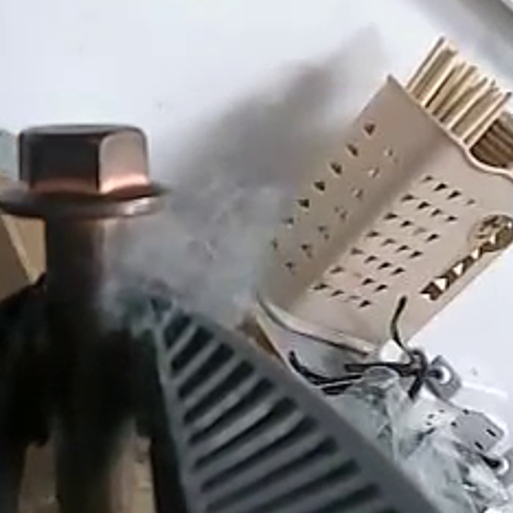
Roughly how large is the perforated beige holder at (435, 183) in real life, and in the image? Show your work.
Real size ≈ 18.4 cm
Opposite edges: (289, 323), (507, 105)
Size in the image = √((507 − 289)² + (323 − 105)²) = 308 px
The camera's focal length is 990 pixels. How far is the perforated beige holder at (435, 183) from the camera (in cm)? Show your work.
Distance = focal length × real size / size in the image = 990 × 18.4 / 308 = 59.1 cm
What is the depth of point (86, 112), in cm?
58.5
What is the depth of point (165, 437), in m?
0.104
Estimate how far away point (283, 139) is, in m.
0.668
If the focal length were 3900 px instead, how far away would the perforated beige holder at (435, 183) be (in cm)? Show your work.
Distance = focal length × real size / size in the image = 3900 × 18.4 / 308 = 233.0 cm
